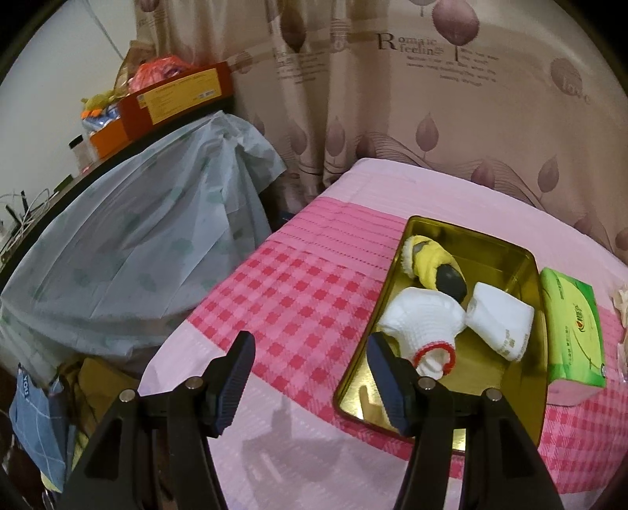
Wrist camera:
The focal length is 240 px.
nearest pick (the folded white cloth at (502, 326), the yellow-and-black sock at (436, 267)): The folded white cloth.
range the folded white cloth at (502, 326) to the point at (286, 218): 790 millimeters.
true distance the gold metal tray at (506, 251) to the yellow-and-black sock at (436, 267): 111 millimeters.
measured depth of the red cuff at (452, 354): 154 millimeters.
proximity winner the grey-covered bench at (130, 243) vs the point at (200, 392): The point at (200, 392).
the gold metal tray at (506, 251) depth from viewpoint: 222 millimeters.
